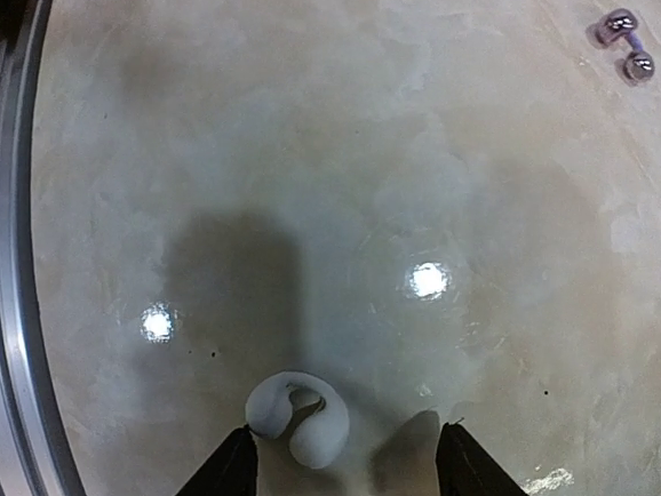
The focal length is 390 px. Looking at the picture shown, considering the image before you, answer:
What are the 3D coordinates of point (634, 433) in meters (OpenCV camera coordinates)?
(0.107, 0.067, 0.098)

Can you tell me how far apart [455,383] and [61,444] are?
133 millimetres

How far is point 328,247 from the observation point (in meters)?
0.107

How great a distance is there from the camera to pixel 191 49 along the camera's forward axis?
0.115 m

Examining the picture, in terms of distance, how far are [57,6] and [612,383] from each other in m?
0.263

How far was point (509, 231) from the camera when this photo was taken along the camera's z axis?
0.349ft

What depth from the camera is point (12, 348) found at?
106mm

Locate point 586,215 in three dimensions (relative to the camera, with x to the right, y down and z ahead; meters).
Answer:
(0.082, -0.010, 0.107)

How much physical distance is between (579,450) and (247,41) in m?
0.175

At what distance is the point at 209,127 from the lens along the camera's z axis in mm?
111

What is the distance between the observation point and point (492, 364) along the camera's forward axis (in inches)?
4.05

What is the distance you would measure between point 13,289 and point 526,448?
181mm

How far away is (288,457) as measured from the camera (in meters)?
0.101

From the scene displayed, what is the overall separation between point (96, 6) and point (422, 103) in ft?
0.446

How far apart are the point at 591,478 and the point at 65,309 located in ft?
0.612

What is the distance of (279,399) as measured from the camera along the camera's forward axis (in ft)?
0.326

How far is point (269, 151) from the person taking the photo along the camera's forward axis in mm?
110

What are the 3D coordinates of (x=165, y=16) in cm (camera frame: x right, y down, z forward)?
(-6.1, -8.4, 11.7)
